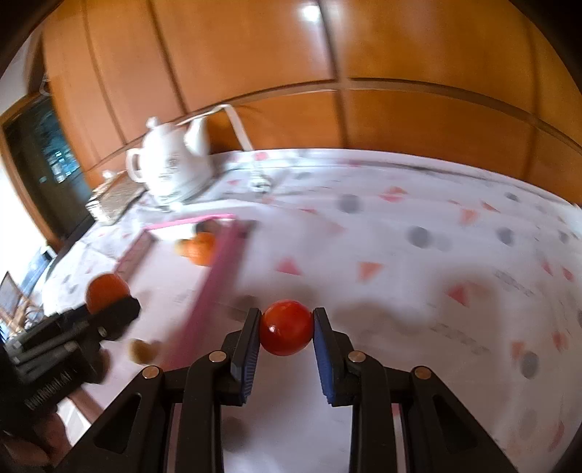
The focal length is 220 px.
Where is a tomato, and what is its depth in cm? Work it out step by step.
Pixel: (286, 332)
Edge pixels: (286, 299), (286, 356)
Size in pixels = 356 - 299 = 57 px
Actual size ≈ 3.0 cm
Distance = focal length · actual size / size in pixels = 220 · 3.0 / 57 = 11.6 cm
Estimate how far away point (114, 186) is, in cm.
46.7
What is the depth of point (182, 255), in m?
0.278
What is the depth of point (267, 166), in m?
0.423
